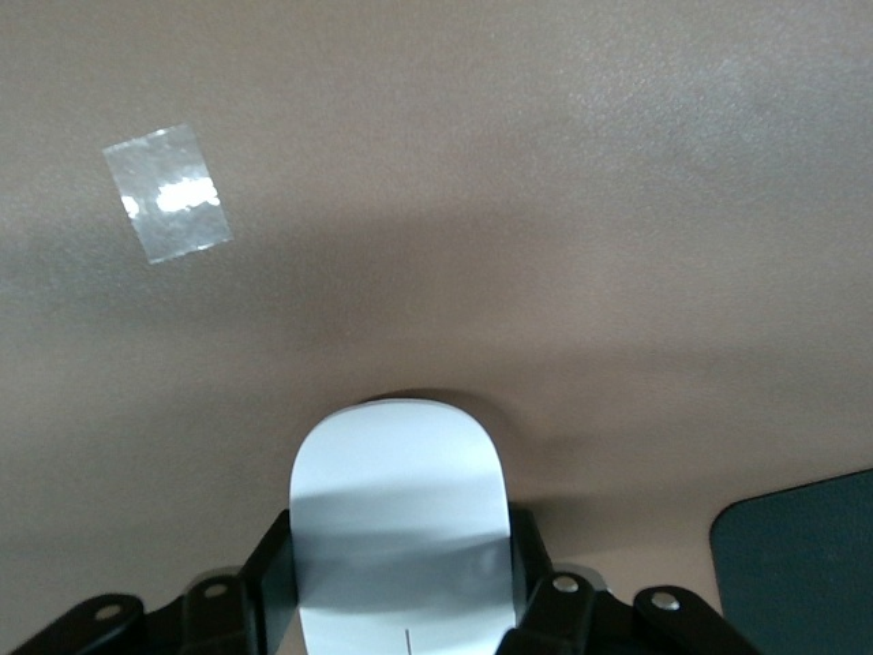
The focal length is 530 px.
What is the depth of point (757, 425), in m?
0.15
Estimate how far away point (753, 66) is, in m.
0.13
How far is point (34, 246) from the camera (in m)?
0.14
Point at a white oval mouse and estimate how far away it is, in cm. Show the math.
Position in the image: (398, 505)
Edges: (292, 534), (507, 523)
Size in pixels = sqrt((507 - 292)^2 + (534 - 523)^2) = 215 px
Physical size: about 5.8 cm
Depth = focal length * physical size / size in pixels = 530 * 5.8 / 215 = 14.3 cm
